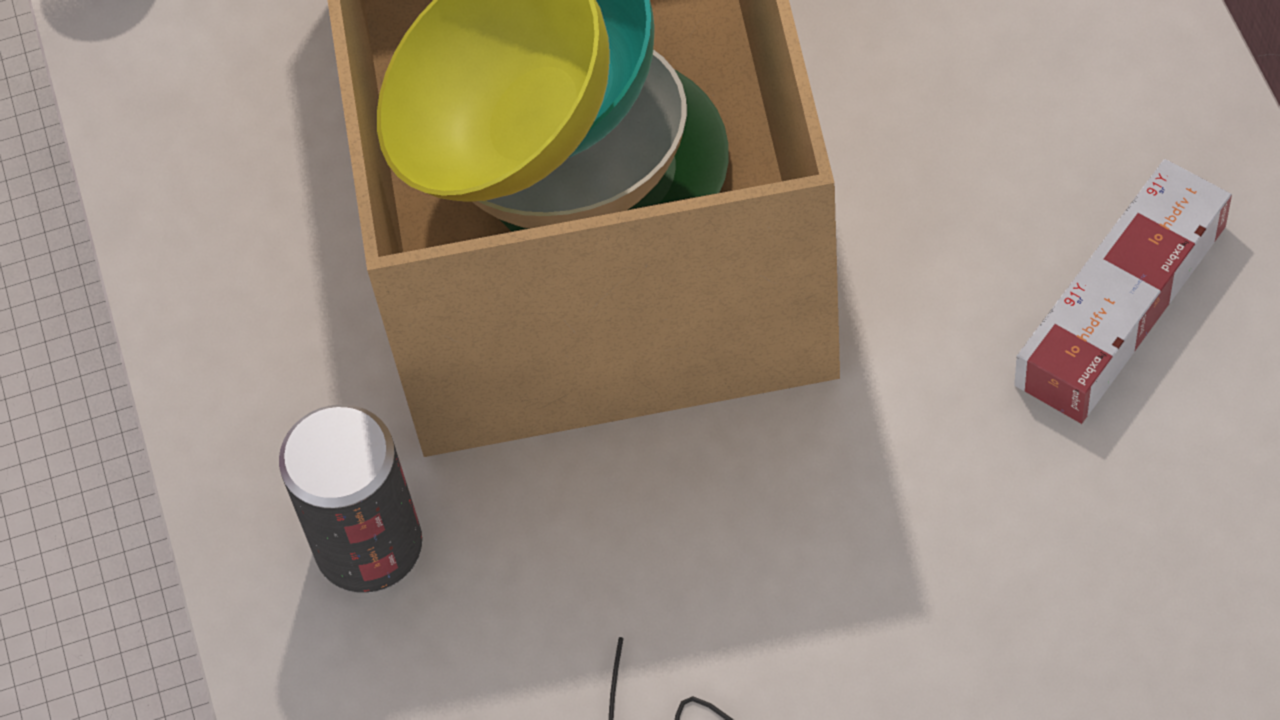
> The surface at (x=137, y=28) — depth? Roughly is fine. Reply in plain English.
I'd estimate 1.9 meters.
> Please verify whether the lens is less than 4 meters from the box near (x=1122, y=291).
yes
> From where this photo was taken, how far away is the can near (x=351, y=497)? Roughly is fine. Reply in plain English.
1.6 meters from the camera.
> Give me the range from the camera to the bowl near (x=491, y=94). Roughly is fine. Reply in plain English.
I'd estimate 1.7 meters.
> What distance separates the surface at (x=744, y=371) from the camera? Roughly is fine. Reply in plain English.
1.7 meters.
